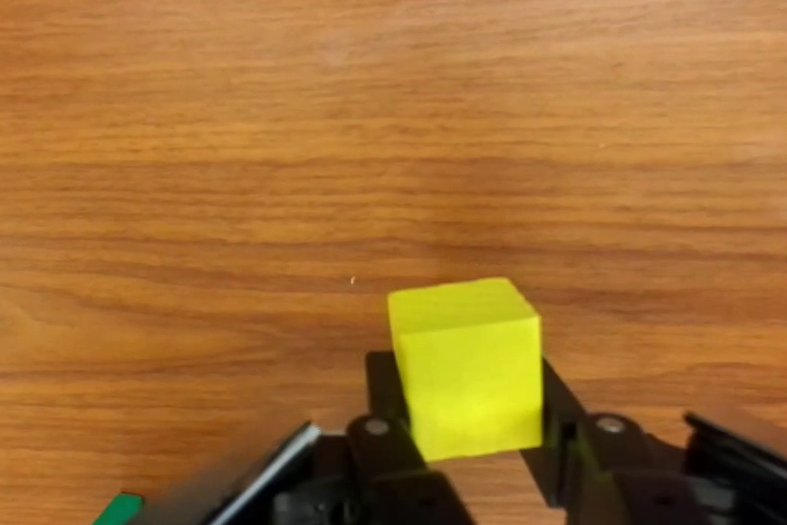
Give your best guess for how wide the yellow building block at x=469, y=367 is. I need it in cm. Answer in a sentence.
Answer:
To grasp the yellow building block at x=469, y=367, the gripper must open about 3.1 centimeters.
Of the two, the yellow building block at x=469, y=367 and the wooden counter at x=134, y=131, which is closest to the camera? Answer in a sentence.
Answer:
Of the yellow building block at x=469, y=367 and the wooden counter at x=134, y=131, the shallower in depth is the yellow building block.
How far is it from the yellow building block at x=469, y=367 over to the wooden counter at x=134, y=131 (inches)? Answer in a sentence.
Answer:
A straight line from the yellow building block at x=469, y=367 to the wooden counter at x=134, y=131 would be 6.2 inches long.
